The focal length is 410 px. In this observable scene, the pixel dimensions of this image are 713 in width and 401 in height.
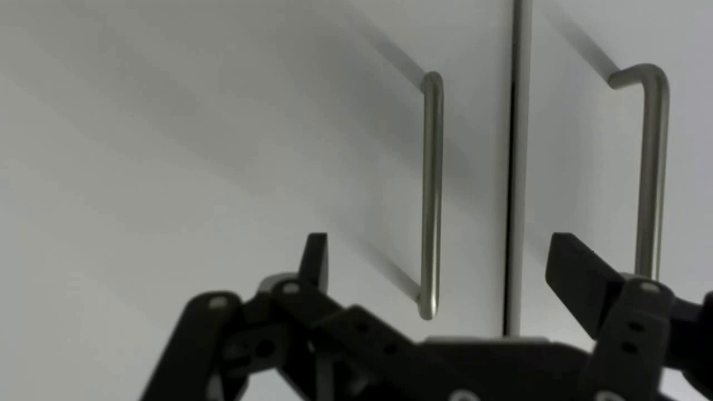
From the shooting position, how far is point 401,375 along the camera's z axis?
0.076 meters

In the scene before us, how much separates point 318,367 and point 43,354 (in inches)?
8.15

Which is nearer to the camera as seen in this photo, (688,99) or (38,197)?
(688,99)

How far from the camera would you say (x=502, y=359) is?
3.54 inches

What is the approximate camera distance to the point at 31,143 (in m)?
0.207

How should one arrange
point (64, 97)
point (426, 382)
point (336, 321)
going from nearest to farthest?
point (426, 382), point (336, 321), point (64, 97)

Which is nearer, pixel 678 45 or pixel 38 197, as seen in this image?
pixel 678 45

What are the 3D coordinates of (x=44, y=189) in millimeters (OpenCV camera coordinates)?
(-161, -6, 209)

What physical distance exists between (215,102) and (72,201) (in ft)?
0.299

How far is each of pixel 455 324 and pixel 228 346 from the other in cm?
13.5

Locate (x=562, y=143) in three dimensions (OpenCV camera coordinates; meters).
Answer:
(0.092, -0.027, 0.186)

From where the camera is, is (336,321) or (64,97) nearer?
(336,321)

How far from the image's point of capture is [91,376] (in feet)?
0.728

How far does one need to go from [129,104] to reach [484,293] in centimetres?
19.7

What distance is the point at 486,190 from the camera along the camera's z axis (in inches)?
7.65

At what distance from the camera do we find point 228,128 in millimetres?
200

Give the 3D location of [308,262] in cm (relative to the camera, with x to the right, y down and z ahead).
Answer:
(-1.7, 1.9, 13.2)

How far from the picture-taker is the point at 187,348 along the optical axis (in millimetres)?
91

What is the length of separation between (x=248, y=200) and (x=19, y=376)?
0.164 metres

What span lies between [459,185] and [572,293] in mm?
71

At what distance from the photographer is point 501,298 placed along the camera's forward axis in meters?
0.199

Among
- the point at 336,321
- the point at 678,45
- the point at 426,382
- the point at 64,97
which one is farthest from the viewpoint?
the point at 64,97

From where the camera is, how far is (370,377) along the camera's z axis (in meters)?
0.080
